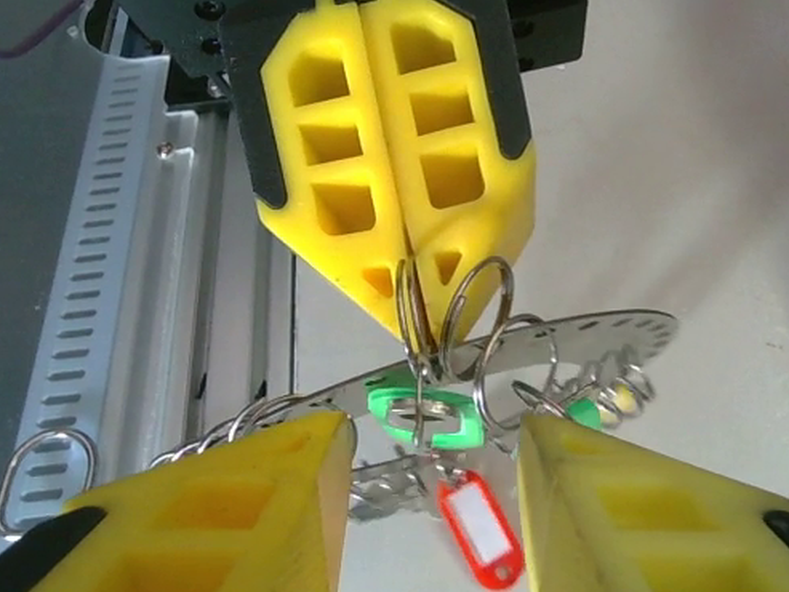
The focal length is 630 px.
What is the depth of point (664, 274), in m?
0.316
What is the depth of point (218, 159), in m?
0.371
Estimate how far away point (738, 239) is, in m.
0.322
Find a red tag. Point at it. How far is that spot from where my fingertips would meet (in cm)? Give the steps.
Where the fingertips would meet: at (436, 442), depth ≈ 9.4 cm
Red tag: at (488, 544), depth ≈ 25.5 cm
Ahead = object depth - fingertip depth = 25.5 - 9.4 = 16.1 cm
Right of the fingertips ≈ 2.4 cm
Down from the fingertips ≈ 10.0 cm
Distance = √(ahead² + right² + down²) = √(16.1² + 2.4² + 10.0²) = 19.1 cm
